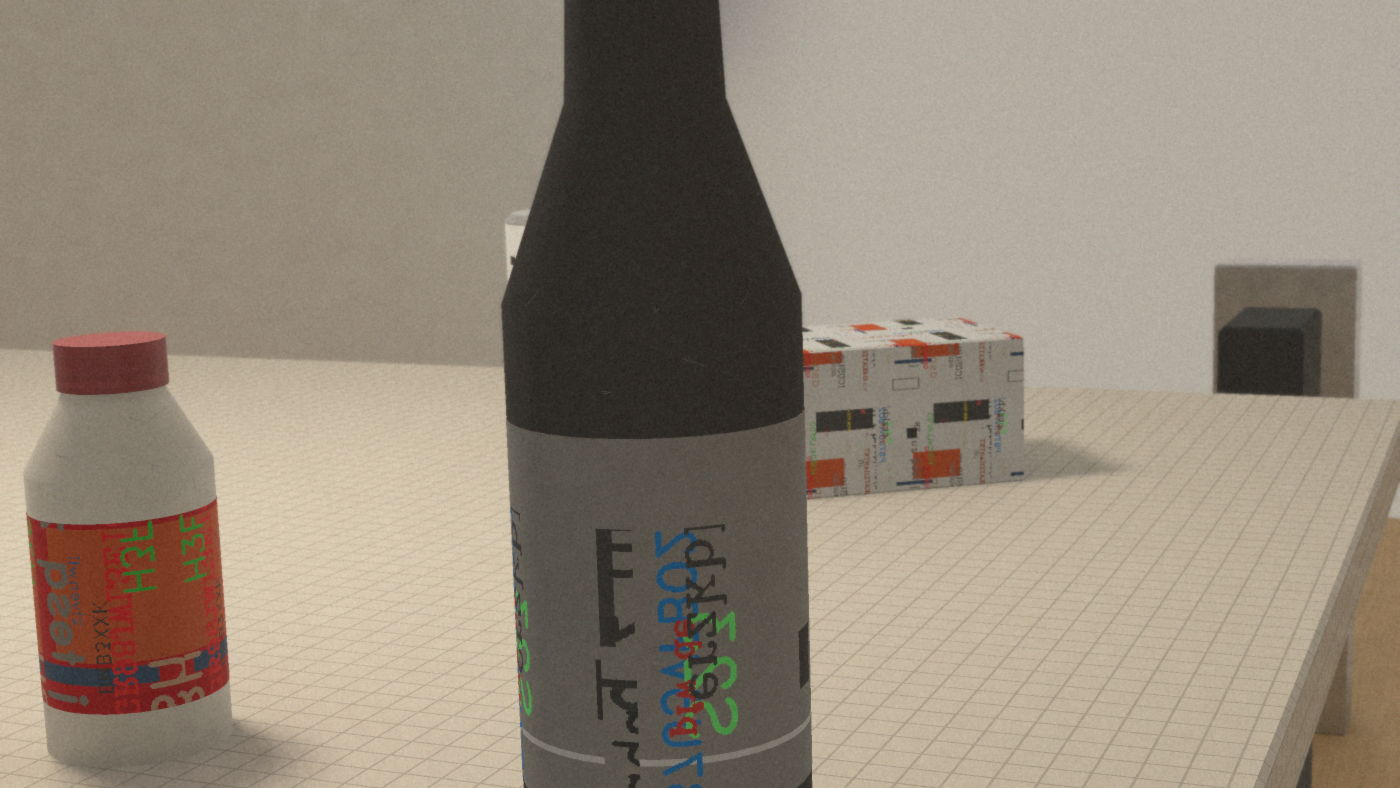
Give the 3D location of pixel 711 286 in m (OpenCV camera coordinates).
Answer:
(0.002, -0.020, 0.372)

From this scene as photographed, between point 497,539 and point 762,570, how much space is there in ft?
1.357

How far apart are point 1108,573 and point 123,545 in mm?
349

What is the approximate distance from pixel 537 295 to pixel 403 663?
27.6 cm

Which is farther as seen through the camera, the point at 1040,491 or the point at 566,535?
the point at 1040,491

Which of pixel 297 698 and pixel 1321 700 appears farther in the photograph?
pixel 1321 700

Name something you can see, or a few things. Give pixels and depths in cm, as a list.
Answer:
- box (911, 406): 84.5 cm

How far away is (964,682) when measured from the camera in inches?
23.26

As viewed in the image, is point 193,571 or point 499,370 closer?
point 193,571

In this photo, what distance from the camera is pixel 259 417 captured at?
108.2cm

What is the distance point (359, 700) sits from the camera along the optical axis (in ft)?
1.939

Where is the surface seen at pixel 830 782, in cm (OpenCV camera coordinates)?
(3.4, 10.0, 51.3)

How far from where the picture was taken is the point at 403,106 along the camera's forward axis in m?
4.965

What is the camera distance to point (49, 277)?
160.55 inches

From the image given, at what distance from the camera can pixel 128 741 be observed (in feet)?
1.768

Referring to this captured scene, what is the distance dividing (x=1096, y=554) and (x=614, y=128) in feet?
1.345

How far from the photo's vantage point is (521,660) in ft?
1.311

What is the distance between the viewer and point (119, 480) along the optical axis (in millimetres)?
528
